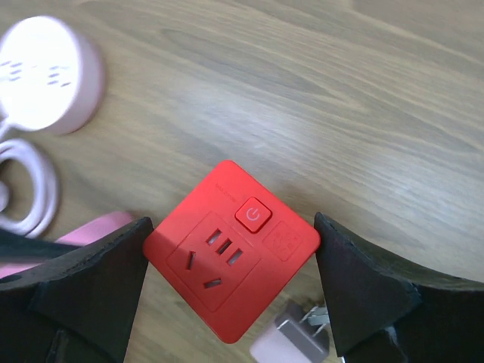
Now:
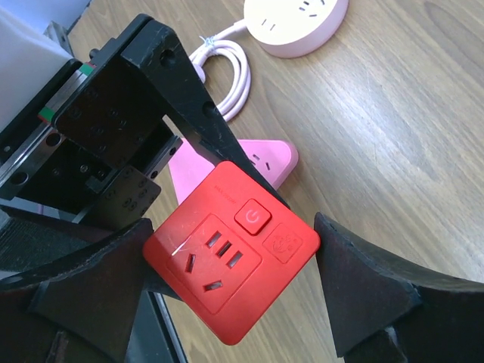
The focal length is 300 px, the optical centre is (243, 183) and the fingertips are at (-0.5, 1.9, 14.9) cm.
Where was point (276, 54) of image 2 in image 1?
[63, 131]
